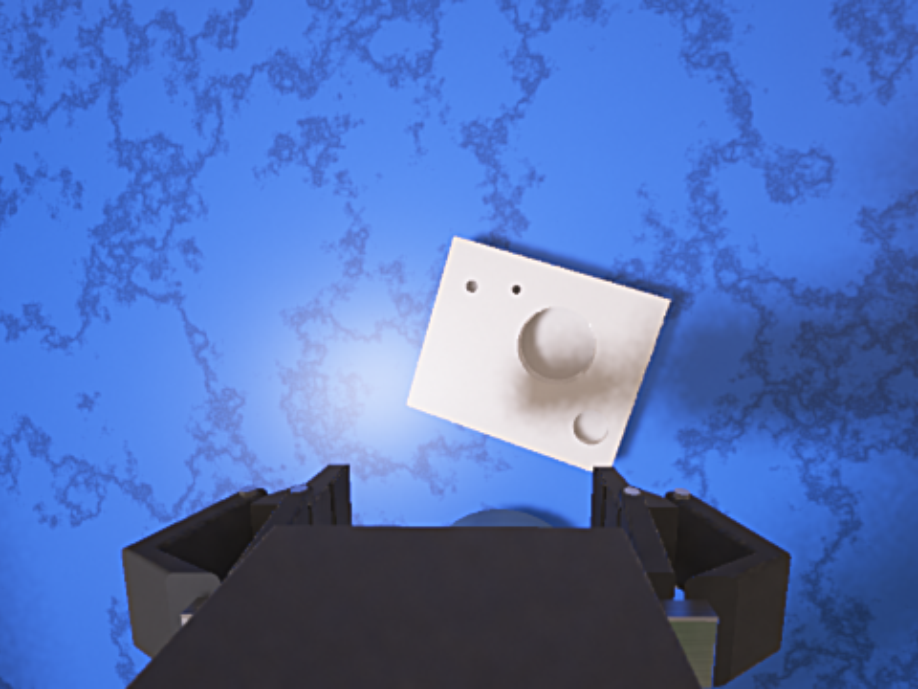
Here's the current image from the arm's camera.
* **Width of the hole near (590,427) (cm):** 1.9 centimetres
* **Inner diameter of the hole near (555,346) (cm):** 4.3 centimetres
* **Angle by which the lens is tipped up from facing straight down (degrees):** 16 deg
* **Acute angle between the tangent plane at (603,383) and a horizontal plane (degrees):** 0 deg
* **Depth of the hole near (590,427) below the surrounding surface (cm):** 0.8 centimetres
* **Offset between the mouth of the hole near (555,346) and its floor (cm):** 1.8 centimetres
